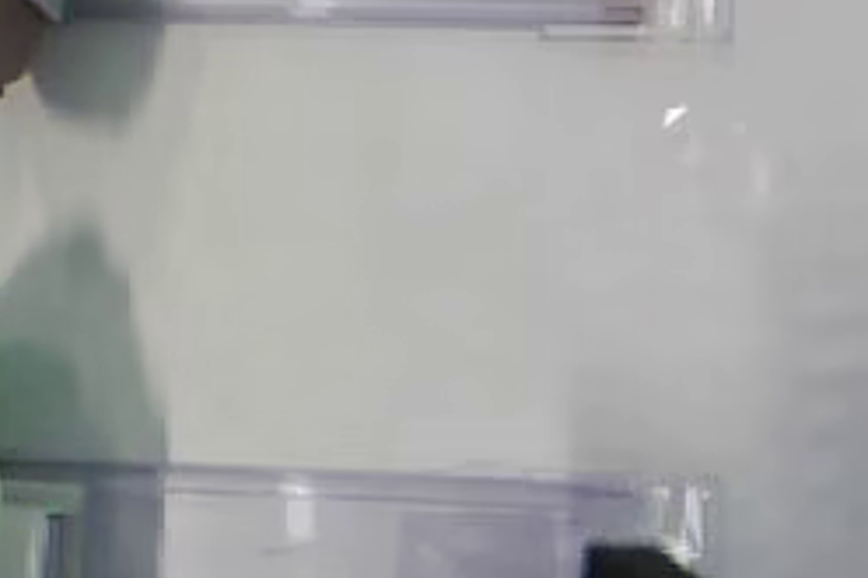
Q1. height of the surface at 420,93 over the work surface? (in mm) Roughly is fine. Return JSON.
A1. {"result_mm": 0}

